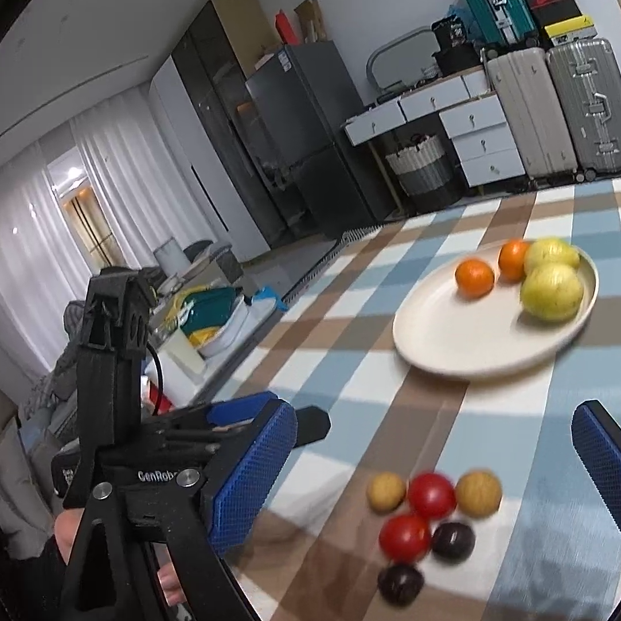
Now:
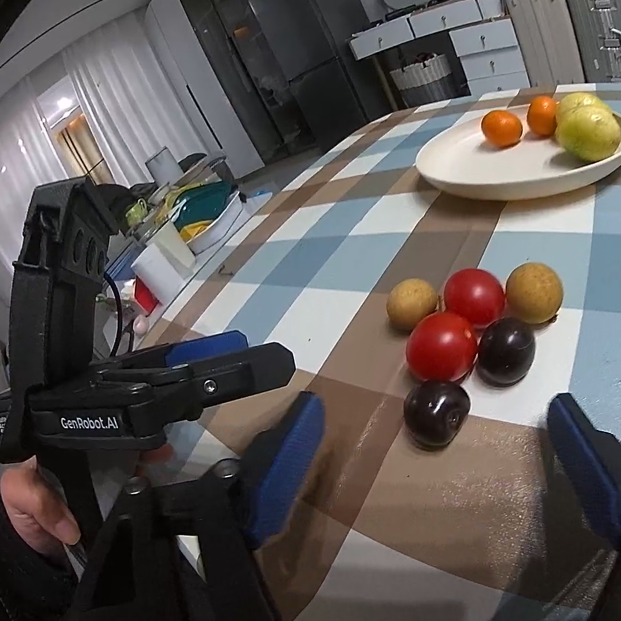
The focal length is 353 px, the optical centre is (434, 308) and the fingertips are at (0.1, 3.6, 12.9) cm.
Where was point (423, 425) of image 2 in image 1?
[390, 594]
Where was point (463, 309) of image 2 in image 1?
[421, 509]
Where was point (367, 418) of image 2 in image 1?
[356, 576]
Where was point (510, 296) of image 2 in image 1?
[458, 498]
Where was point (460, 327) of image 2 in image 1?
[417, 528]
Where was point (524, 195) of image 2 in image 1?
[485, 376]
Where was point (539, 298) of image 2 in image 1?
[480, 503]
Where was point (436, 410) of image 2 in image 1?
[398, 586]
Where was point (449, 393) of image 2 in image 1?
[409, 573]
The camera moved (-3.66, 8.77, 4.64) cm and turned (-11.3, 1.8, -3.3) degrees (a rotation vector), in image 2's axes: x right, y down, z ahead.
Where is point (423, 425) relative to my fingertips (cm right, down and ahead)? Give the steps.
In image 1: (390, 594)
Lens distortion: too large to triangulate
Depth by eye: about 14.6 cm
Right of the camera: about -0.5 cm
Down from the camera: about 5.0 cm
From the fingertips = (right, down, depth) - fingertips = (-0.5, 5.0, 14.6) - (0.1, 3.6, 12.9) = (-0.6, 1.4, 1.7) cm
Between the fingers? maybe
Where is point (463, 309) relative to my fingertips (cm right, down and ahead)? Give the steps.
In image 1: (421, 509)
Lens distortion: too large to triangulate
Depth by eye: about 18.0 cm
Right of the camera = (x - centre x) * depth / focal length = (463 - 434) * 18.0 / 353 = 1.5 cm
Down from the camera = (y - centre y) * depth / focal length = (309 - 308) * 18.0 / 353 = 0.1 cm
From the fingertips = (right, down, depth) - fingertips = (1.5, 0.1, 18.0) - (0.1, 3.6, 12.9) = (1.4, -3.5, 5.1) cm
Between the fingers? no
